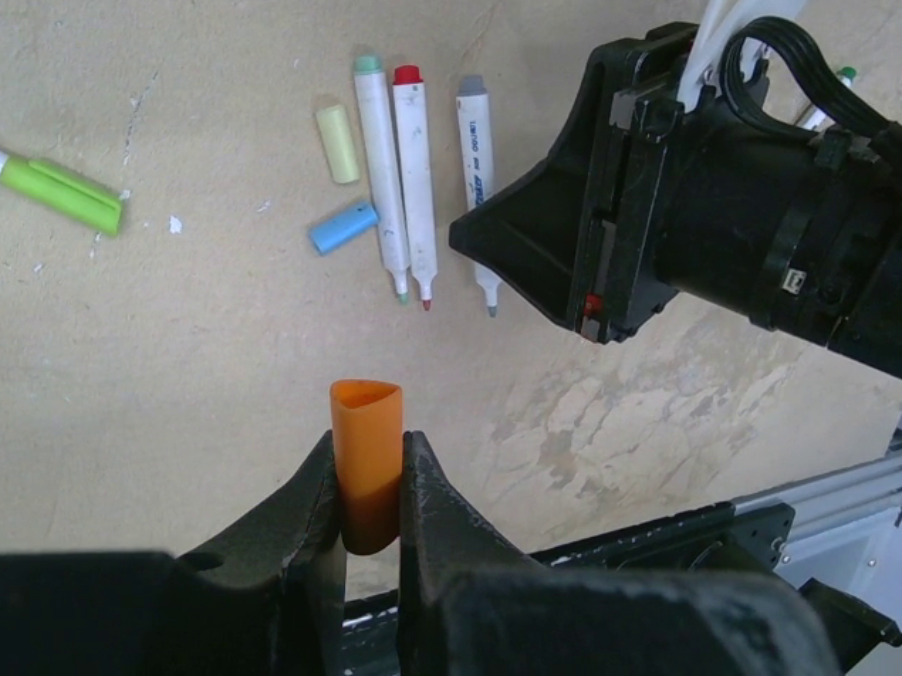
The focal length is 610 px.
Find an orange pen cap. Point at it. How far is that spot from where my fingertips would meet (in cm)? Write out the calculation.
Where the fingertips would meet: pixel (383, 440), depth ≈ 14.8 cm
Orange pen cap: pixel (367, 419), depth ≈ 10.0 cm
Forward = object depth − fingertip depth = 10.0 − 14.8 = -4.8 cm
Right of the fingertips ≈ 0.0 cm
Down from the fingertips ≈ -1.1 cm
Total distance = √(forward² + right² + down²) = √((-4.8)² + 0.0² + (-1.1)²) = 4.9 cm
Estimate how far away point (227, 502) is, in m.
0.31
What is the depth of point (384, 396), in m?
0.10
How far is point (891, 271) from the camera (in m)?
0.15
